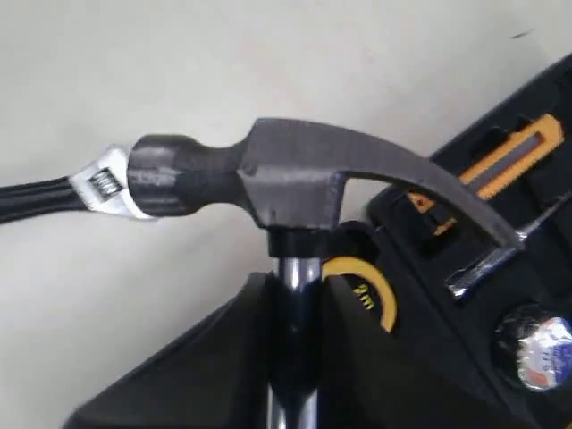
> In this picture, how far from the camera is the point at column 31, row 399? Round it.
25 cm
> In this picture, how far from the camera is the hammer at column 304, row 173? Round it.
10 cm
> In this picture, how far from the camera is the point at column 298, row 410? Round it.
11 cm
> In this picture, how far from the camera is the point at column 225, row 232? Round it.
28 cm
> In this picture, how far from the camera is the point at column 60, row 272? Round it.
26 cm
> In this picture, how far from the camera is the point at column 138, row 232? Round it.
27 cm
